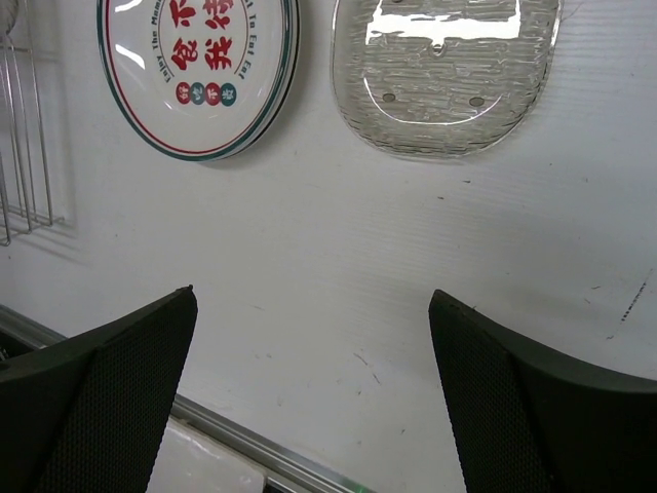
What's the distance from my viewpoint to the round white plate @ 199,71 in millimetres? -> 342
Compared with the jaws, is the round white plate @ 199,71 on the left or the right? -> left
